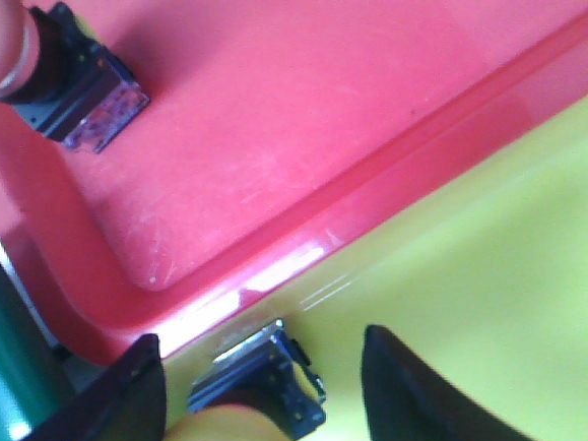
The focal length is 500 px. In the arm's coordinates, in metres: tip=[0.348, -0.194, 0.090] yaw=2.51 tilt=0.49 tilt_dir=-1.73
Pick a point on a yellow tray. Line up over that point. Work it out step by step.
Yellow tray: at (466, 264)
Going straight down, the gripper lands at: (318, 329)
Offset right in the picture ≈ 0.053 m
Offset up in the picture ≈ 0.023 m
Picture right, in the arm's axes = (cos(yaw), sin(yaw)) = (cos(2.51), sin(2.51)) = (-0.807, 0.590)
Picture up, in the arm's axes = (-sin(yaw), cos(yaw)) = (-0.590, -0.807)
Move = offset right × picture right + offset up × picture up = 0.053 × (-0.807, 0.590) + 0.023 × (-0.590, -0.807) = (-0.056, 0.013) m
Goal = tip + move = (0.348, -0.194) + (-0.056, 0.013) = (0.292, -0.181) m
Length of the move = √((-0.056)² + 0.013²) = 0.057 m
Lined up to begin with (within 0.02 m)? 0.057 ≥ 0.02, so no
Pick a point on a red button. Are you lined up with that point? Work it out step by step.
Red button: at (35, 61)
Going straight down, the gripper lands at: (318, 329)
Offset right in the picture ≈ -0.068 m
Offset up in the picture ≈ 0.084 m
Picture right, in the arm's axes = (cos(yaw), sin(yaw)) = (cos(2.51), sin(2.51)) = (-0.807, 0.590)
Picture up, in the arm's axes = (-sin(yaw), cos(yaw)) = (-0.590, -0.807)
Move = offset right × picture right + offset up × picture up = -0.068 × (-0.807, 0.590) + 0.084 × (-0.590, -0.807) = (0.005, -0.108) m
Goal = tip + move = (0.348, -0.194) + (0.005, -0.108) = (0.353, -0.302) m
Length of the move = √(0.005² + (-0.108)²) = 0.108 m
Lined up (within 0.02 m)? 0.108 ≥ 0.02, so no
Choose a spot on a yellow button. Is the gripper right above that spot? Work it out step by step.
Yellow button: at (244, 438)
Going straight down, the gripper lands at: (318, 329)
Offset right in the picture ≈ -0.005 m
Offset up in the picture ≈ -0.012 m
Picture right, in the arm's axes = (cos(yaw), sin(yaw)) = (cos(2.51), sin(2.51)) = (-0.807, 0.590)
Picture up, in the arm's axes = (-sin(yaw), cos(yaw)) = (-0.590, -0.807)
Move = offset right × picture right + offset up × picture up = -0.005 × (-0.807, 0.590) + (-0.012) × (-0.590, -0.807) = (0.011, 0.007) m
Goal = tip + move = (0.348, -0.194) + (0.011, 0.007) = (0.359, -0.187) m
Length of the move = √(0.011² + 0.007²) = 0.013 m
Lined up (within 0.02 m)? 0.013 < 0.02, so yes
